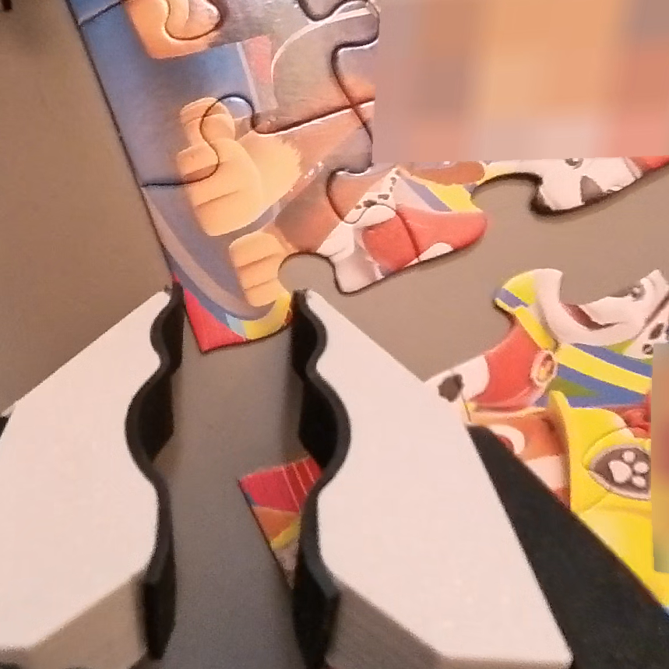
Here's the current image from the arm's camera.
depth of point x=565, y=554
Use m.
0.078 m
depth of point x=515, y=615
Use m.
0.070 m
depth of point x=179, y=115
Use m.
0.158 m
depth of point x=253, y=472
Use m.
0.151 m
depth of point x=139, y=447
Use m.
0.090 m
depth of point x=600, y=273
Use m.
0.170 m
